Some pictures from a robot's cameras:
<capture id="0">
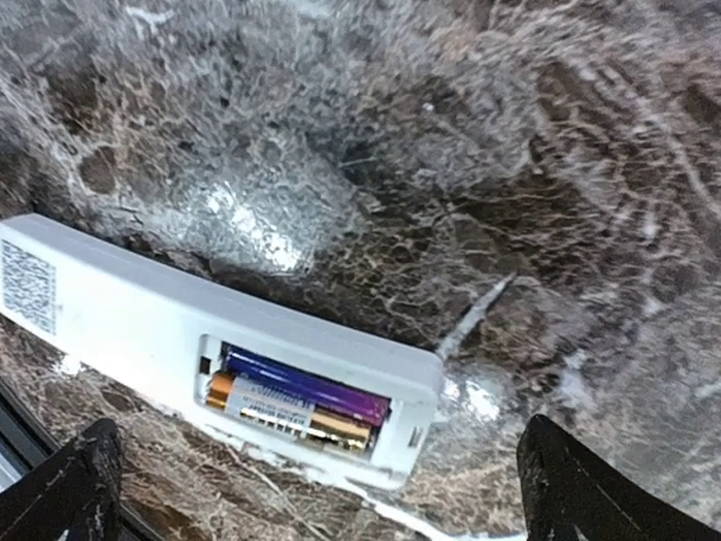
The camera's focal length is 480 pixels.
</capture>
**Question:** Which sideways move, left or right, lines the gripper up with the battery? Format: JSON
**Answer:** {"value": "left"}

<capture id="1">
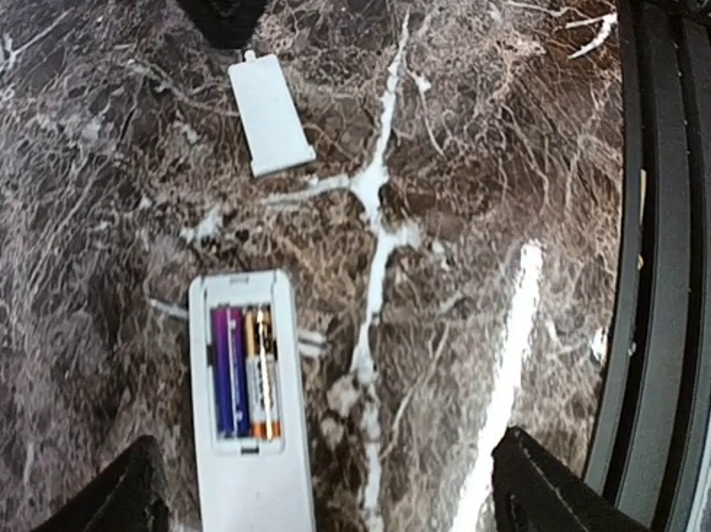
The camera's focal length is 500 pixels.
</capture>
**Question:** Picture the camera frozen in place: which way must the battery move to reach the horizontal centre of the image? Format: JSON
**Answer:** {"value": "right"}

